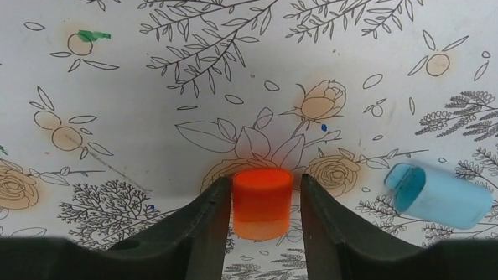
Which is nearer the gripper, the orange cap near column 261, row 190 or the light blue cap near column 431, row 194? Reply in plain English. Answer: For the light blue cap near column 431, row 194 versus the orange cap near column 261, row 190, the item nearer the tool tip is the orange cap.
